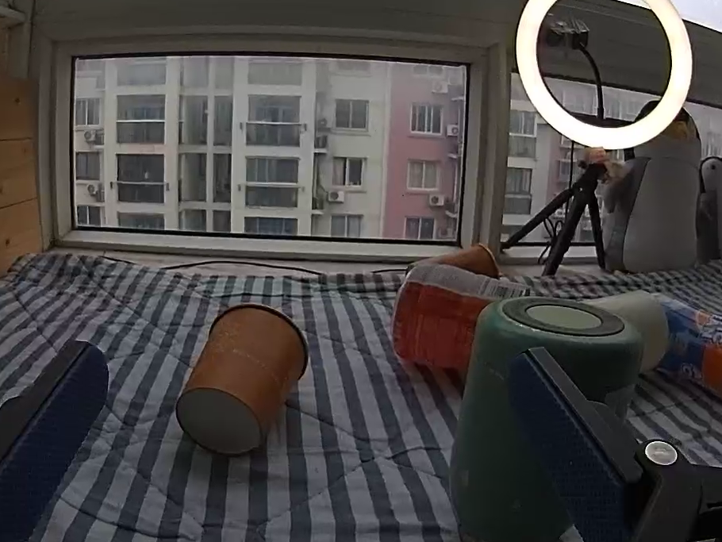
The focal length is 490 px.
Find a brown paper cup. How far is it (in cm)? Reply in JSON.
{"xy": [251, 363], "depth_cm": 27.7}
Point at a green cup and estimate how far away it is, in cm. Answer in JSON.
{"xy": [511, 511], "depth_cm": 16.2}
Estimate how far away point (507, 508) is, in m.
0.16
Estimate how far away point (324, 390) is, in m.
0.35
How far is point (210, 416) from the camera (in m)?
0.26
